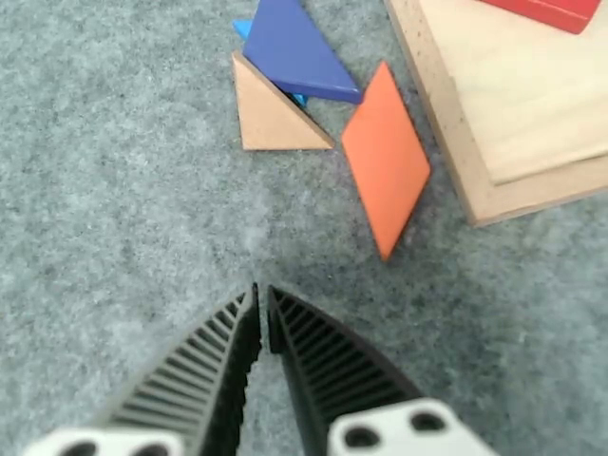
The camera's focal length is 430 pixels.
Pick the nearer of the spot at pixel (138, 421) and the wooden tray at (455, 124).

The spot at pixel (138, 421).

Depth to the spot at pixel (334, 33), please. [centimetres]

16.4 centimetres.

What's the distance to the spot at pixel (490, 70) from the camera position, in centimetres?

14.4 centimetres.

